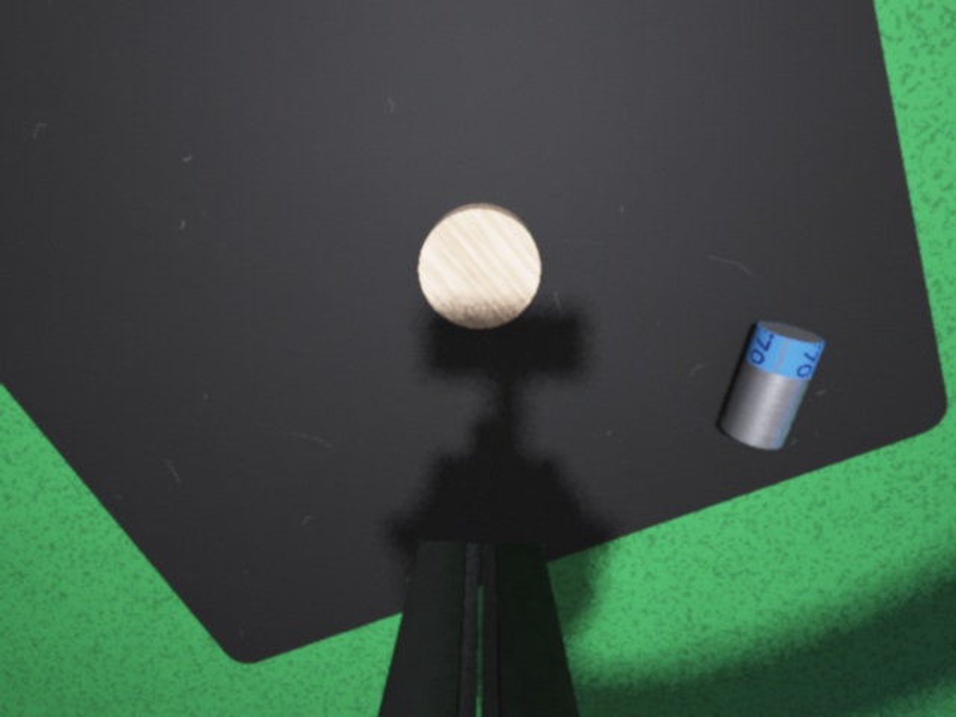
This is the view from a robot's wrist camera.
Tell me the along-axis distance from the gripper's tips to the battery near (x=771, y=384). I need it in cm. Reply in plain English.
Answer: The forward distance from the fingertips along the approach axis to the battery near (x=771, y=384) is 19.6 centimetres.
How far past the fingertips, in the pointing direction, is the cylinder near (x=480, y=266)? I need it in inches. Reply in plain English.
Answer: The cylinder near (x=480, y=266) lies ahead of the gripper tips, along the gripper axis, by 8.1 inches.
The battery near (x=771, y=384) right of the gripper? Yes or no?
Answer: Yes
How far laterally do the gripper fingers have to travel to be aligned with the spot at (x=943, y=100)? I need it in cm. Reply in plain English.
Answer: I need to move sideways to line up with the spot at (x=943, y=100), and the move is 21.8 centimetres right.
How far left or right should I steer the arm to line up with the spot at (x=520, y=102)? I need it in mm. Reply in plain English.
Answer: Lining my fingers up with the spot at (x=520, y=102) takes a sideways move of 17 millimetres right.
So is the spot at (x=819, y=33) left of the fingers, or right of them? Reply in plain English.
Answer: Relative to the gripper, the spot at (x=819, y=33) is on the right.
